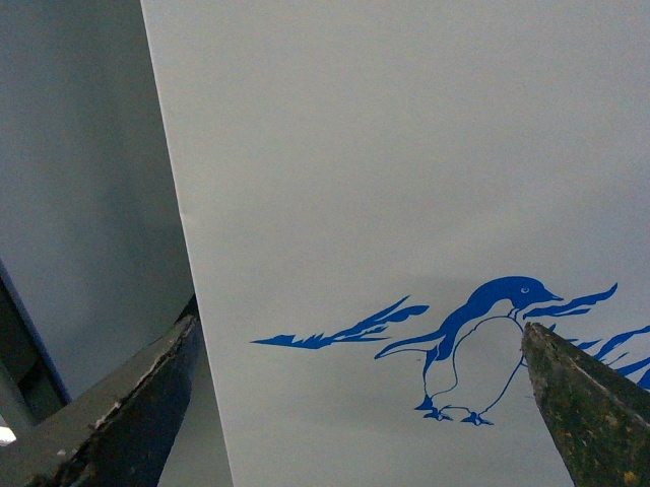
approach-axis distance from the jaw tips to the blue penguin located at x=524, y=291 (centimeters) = 10.4
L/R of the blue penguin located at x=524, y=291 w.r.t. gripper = right
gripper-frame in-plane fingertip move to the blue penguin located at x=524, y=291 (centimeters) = right: 10.2; down: 6.3
